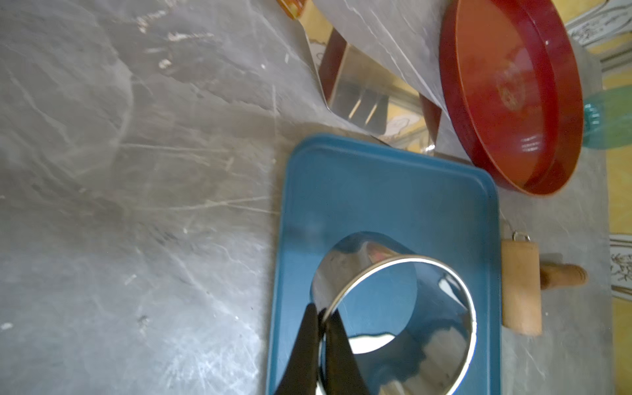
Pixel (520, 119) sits 32.2 centimetres from the camera.
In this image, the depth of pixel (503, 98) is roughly 30.9 centimetres.
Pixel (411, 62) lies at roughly 24.8 centimetres from the camera.
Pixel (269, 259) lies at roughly 17.2 centimetres from the camera.
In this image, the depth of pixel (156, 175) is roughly 14.7 centimetres.
